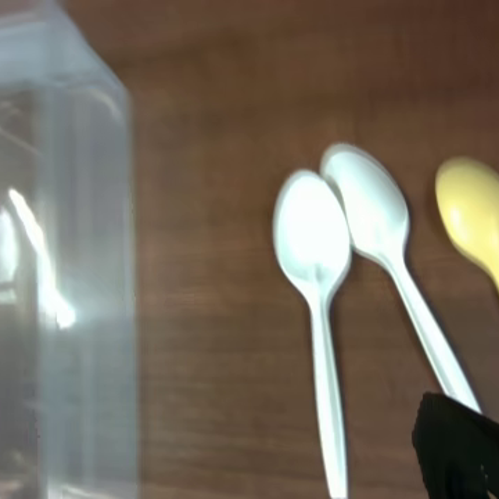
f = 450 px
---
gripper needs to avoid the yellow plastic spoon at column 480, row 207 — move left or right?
left
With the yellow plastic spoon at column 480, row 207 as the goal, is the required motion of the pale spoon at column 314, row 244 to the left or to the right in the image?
right
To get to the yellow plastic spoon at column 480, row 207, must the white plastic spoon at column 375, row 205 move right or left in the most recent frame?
right
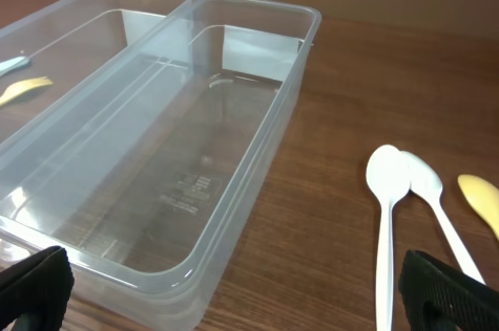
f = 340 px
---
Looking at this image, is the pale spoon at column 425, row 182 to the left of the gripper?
no
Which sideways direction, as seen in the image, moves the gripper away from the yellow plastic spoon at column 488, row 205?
left
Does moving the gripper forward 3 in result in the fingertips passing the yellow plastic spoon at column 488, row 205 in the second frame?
no
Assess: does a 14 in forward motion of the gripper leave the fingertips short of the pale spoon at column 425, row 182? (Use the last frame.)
no
